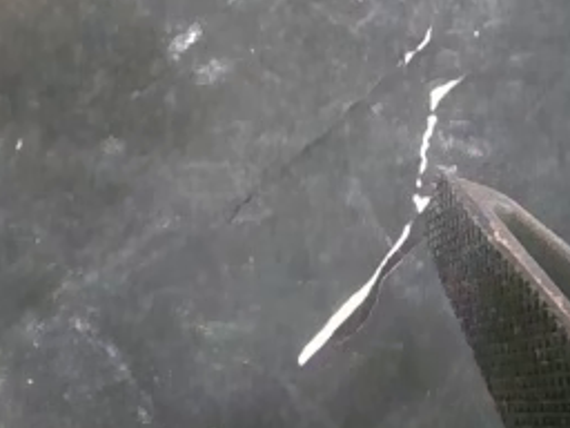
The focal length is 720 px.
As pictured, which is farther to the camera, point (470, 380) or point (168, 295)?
point (470, 380)

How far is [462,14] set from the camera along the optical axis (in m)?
0.32

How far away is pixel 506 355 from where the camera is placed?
0.11 meters

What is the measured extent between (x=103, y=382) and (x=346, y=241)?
0.344 feet

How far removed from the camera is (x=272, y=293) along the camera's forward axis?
27.0 centimetres

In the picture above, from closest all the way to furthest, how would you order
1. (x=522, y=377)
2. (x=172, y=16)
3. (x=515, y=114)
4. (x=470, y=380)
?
(x=522, y=377) → (x=172, y=16) → (x=470, y=380) → (x=515, y=114)

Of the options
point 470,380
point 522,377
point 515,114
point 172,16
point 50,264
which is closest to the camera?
point 522,377

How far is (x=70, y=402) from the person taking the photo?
237mm

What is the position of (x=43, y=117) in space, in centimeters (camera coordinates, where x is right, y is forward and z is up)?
(-8.5, 24.6, 3.5)

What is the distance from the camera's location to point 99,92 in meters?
0.26

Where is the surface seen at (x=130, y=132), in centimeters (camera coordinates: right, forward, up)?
(-5.6, 25.7, 3.0)

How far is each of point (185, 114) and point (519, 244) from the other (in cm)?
17.5

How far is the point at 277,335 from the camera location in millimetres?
268

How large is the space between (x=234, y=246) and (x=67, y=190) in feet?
0.21

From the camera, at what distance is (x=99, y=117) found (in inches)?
9.98

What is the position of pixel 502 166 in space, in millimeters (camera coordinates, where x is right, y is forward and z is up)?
(82, 313, 19)

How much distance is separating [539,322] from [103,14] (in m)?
0.20

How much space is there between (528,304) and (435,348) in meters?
0.19

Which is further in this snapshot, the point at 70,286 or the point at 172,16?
the point at 172,16

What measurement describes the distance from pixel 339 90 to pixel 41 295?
5.42 inches

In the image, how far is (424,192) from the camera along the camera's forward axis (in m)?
0.30

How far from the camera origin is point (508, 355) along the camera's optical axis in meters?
0.11
